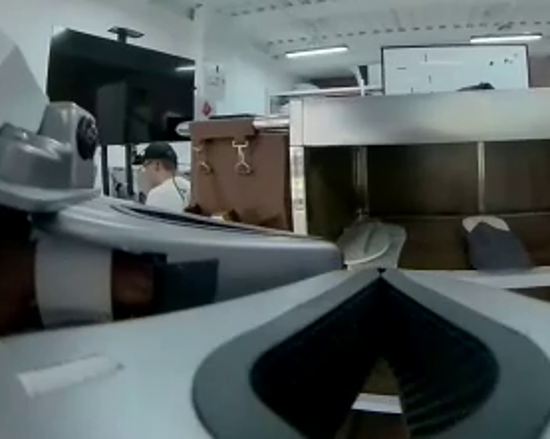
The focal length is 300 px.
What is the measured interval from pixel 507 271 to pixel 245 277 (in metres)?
0.483

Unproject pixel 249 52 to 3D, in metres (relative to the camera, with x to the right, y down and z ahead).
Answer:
(-0.577, -2.691, 4.632)

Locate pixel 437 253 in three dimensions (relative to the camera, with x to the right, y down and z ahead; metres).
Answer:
(0.312, 0.083, 0.550)

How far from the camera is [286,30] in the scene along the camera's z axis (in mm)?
4272

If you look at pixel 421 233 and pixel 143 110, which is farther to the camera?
pixel 143 110

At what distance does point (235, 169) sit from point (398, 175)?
1.588 feet

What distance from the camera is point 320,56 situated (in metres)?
4.640

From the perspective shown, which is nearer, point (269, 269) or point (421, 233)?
point (269, 269)

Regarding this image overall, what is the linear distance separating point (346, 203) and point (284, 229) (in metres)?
0.268

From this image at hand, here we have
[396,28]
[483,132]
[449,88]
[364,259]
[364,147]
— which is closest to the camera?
[483,132]

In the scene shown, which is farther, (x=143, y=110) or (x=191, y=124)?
(x=143, y=110)

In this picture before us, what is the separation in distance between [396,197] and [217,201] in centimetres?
50.2

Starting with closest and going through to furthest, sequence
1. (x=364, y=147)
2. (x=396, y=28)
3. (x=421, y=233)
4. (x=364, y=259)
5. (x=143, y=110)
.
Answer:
(x=364, y=259) → (x=421, y=233) → (x=364, y=147) → (x=143, y=110) → (x=396, y=28)

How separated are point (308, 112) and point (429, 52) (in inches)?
74.87

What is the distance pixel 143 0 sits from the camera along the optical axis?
3.280 meters

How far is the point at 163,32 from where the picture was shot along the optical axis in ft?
12.008

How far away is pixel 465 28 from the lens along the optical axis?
3.407 meters

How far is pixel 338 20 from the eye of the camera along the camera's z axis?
3872 millimetres

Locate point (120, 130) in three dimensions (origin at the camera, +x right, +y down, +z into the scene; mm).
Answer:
(-1174, -583, 2214)

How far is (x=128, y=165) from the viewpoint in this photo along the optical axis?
2.343 meters

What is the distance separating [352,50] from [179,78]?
10.558 feet

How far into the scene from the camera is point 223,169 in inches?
24.11

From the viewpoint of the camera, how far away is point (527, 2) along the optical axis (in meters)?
2.266
